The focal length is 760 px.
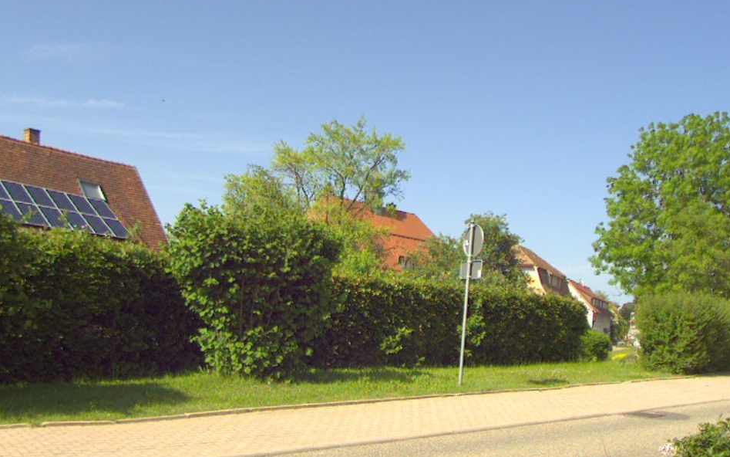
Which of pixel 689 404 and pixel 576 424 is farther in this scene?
pixel 689 404

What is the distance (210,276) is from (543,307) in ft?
48.0

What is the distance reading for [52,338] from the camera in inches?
469

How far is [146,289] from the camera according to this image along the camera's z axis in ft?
45.4

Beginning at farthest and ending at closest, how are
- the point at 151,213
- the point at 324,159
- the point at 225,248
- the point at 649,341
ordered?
1. the point at 324,159
2. the point at 151,213
3. the point at 649,341
4. the point at 225,248

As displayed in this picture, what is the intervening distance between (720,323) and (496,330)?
6.16 metres

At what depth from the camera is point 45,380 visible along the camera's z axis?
11.9 m

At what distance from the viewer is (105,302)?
1261cm

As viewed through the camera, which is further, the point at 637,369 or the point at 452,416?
the point at 637,369

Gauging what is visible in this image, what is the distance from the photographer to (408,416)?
10.9m

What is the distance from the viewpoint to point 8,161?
32656 mm

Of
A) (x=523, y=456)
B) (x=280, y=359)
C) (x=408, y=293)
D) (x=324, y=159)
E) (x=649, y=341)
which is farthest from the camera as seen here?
(x=324, y=159)

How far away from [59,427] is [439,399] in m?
6.27

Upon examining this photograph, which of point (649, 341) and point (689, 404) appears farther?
point (649, 341)

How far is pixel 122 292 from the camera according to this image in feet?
42.5

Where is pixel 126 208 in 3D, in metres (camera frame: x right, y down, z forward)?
(-11.52, -0.90, 36.22)

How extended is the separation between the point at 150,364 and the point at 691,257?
58.5ft

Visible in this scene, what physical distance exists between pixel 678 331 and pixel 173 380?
571 inches

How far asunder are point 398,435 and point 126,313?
244 inches

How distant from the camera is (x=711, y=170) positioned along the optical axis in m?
35.9

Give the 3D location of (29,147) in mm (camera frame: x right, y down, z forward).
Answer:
(-15361, -3546, 34366)

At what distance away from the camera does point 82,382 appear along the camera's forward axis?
1148cm

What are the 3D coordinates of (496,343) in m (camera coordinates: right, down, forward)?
(3.82, 3.25, 22.37)
